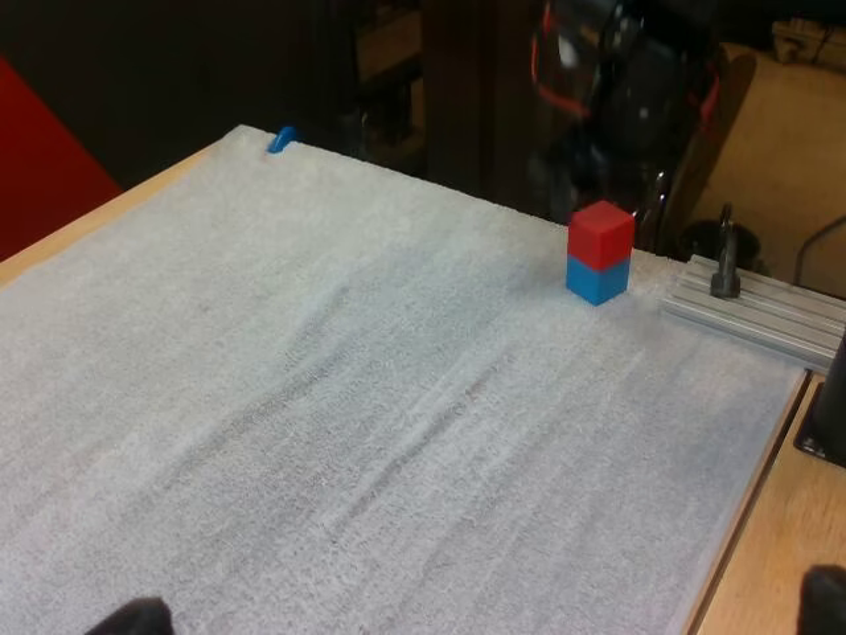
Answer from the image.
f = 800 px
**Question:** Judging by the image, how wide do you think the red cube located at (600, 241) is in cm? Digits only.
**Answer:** 5.6

